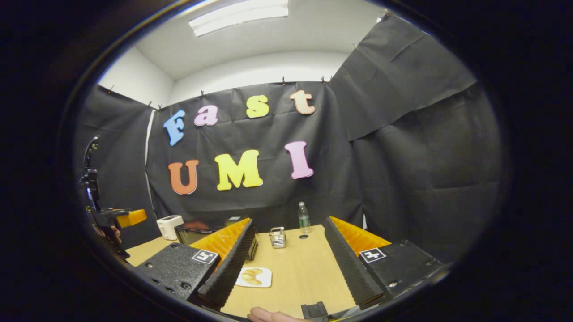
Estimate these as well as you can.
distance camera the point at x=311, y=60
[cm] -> 153.2 centimeters.
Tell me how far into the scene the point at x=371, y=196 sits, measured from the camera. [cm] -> 90.6 centimeters.
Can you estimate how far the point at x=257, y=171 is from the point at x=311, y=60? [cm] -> 189.9 centimeters.
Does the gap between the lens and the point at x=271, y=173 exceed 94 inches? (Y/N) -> N.
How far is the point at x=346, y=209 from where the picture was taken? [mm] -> 1010 millimeters.
